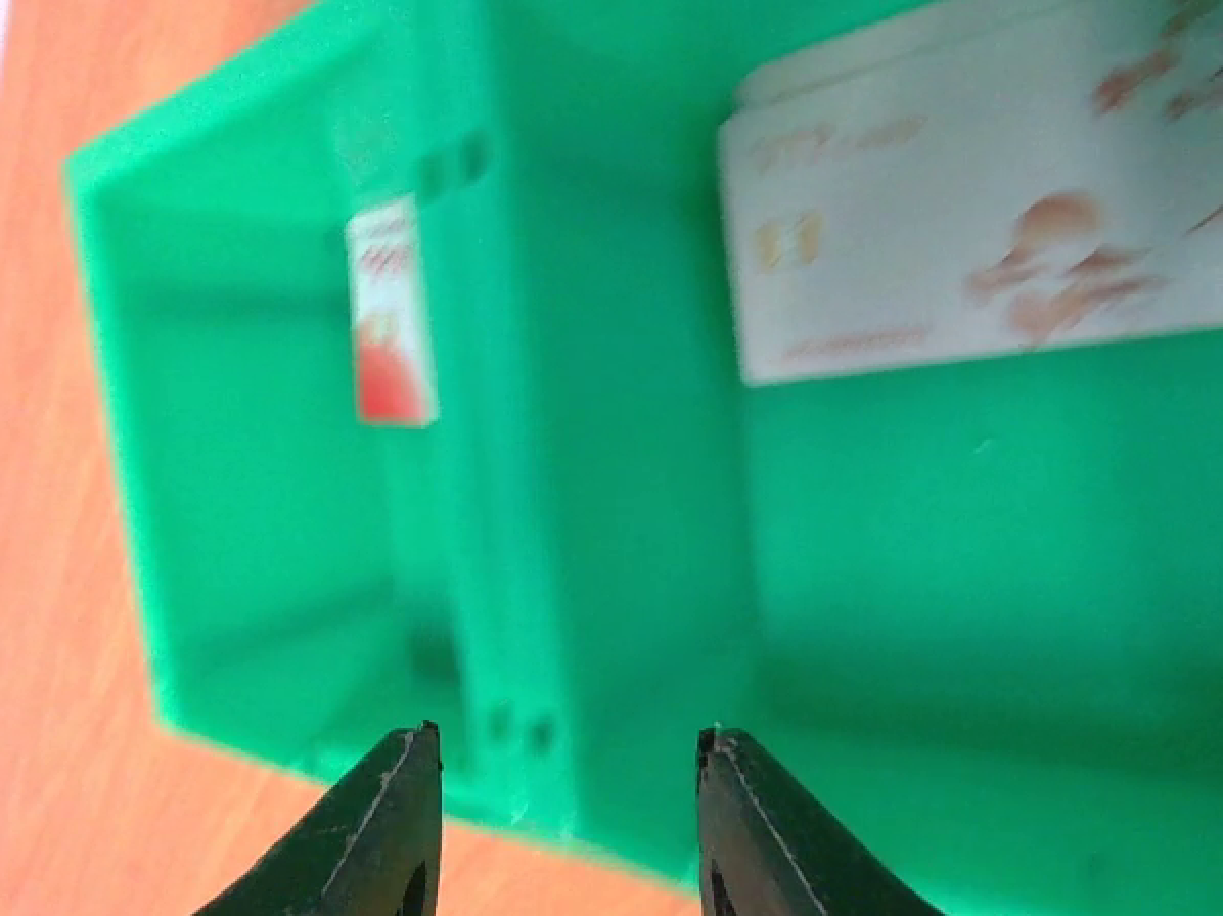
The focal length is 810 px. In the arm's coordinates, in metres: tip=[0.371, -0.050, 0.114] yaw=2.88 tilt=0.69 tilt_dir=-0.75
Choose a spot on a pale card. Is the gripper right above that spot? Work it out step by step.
Pale card: pixel (966, 225)
Spot straight below the gripper: (836, 588)
Offset right in the picture: about 0.024 m
Offset up in the picture: about 0.073 m
Picture right, in the arm's axes = (cos(yaw), sin(yaw)) = (cos(2.88), sin(2.88)) = (-0.966, 0.259)
Picture up, in the arm's axes = (-sin(yaw), cos(yaw)) = (-0.259, -0.966)
Move = offset right * picture right + offset up * picture up = 0.024 * (-0.966, 0.259) + 0.073 * (-0.259, -0.966) = (-0.042, -0.064) m
Target = tip + move = (0.371, -0.050) + (-0.042, -0.064) = (0.329, -0.114) m
Distance to move = sqrt((-0.042)^2 + (-0.064)^2) = 0.077 m
Lined up (within 0.02 m)? 0.077 >= 0.02, so no
